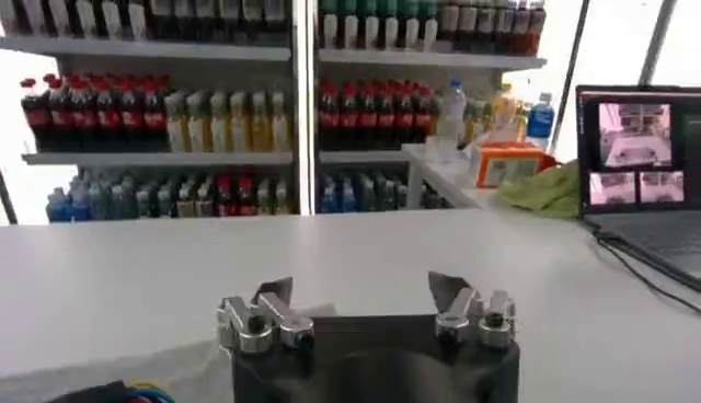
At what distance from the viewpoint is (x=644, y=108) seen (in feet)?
2.258

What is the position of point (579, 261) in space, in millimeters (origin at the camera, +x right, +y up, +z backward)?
(332, -78, -531)

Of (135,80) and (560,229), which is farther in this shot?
(135,80)

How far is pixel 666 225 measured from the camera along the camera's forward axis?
0.632m

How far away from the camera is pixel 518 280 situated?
47.3cm

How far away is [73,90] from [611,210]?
1557 mm

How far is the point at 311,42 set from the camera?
3.697ft

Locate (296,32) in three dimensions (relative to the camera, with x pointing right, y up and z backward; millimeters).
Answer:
(-179, 537, -1102)

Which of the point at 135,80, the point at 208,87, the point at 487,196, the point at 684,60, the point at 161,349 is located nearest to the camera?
the point at 161,349

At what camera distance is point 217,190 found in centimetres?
138.3

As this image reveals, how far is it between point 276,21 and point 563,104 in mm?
1118

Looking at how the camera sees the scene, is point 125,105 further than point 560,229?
Yes

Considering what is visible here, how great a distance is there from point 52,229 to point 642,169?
1035 millimetres

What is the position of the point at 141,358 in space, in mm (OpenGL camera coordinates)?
(-193, -136, -326)

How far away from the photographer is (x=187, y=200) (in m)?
1.335

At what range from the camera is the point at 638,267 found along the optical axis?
0.514 meters

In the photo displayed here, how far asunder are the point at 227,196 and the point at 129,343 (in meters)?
1.051

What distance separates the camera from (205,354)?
1.092 ft

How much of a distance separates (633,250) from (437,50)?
1.041 meters

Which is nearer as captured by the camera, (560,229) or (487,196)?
(560,229)

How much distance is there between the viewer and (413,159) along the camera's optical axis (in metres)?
1.129

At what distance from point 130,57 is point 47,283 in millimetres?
1326

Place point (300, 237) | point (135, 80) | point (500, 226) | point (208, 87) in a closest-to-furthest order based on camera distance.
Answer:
1. point (300, 237)
2. point (500, 226)
3. point (135, 80)
4. point (208, 87)
